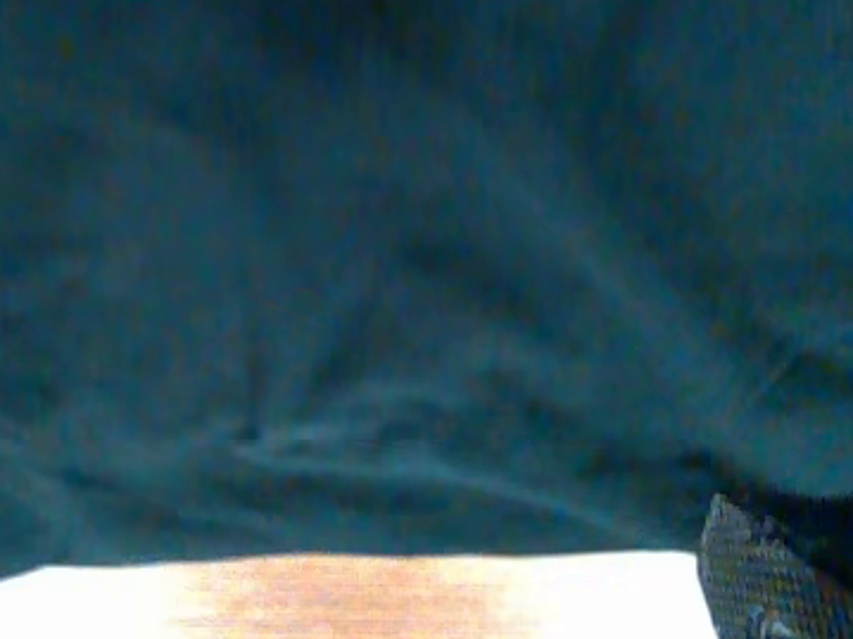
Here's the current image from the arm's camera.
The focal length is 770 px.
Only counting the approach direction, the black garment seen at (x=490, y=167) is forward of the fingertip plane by 7 centimetres.
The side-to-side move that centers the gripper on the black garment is 3 centimetres to the right.
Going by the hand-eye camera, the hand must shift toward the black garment up.
